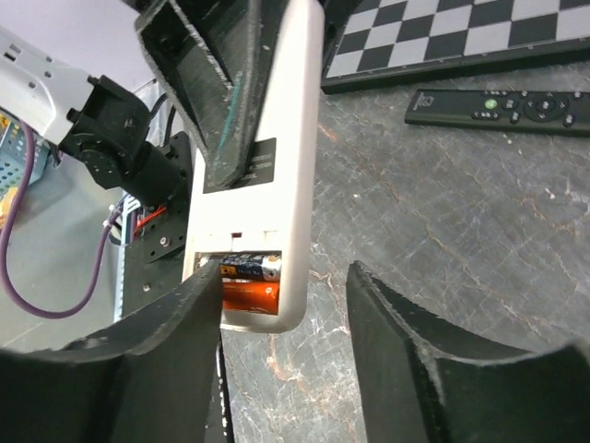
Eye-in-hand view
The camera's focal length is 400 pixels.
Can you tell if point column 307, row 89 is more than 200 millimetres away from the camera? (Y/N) N.
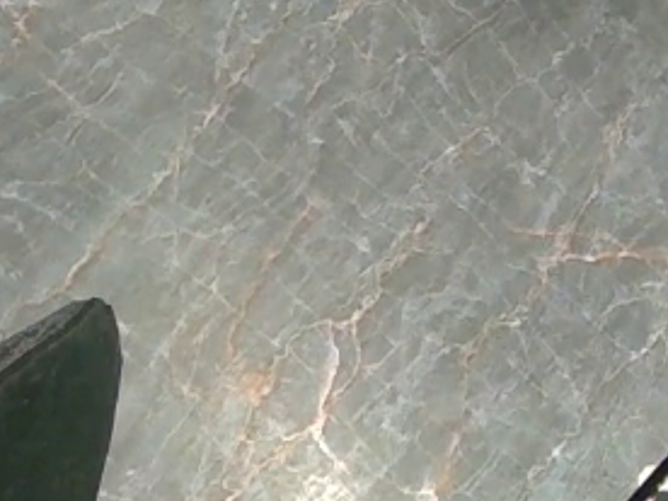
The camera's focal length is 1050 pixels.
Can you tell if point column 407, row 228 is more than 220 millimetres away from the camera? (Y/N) Y.
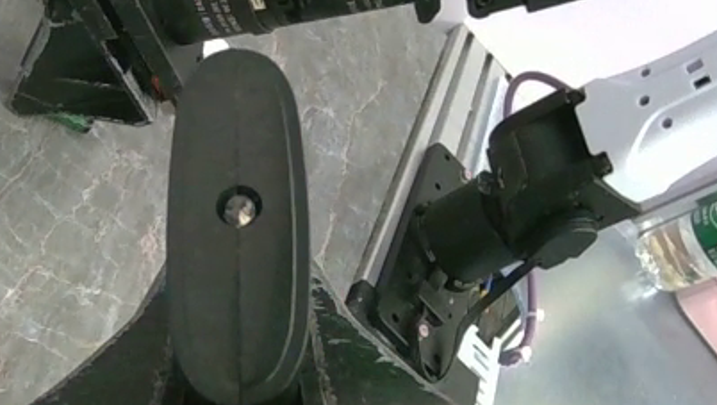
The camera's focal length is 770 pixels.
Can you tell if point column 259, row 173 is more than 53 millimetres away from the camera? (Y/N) Y.
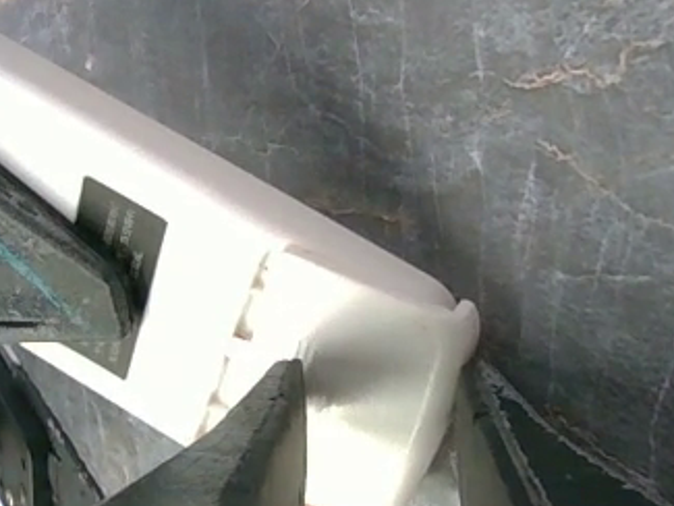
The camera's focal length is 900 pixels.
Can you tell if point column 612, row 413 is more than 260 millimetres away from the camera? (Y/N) N.
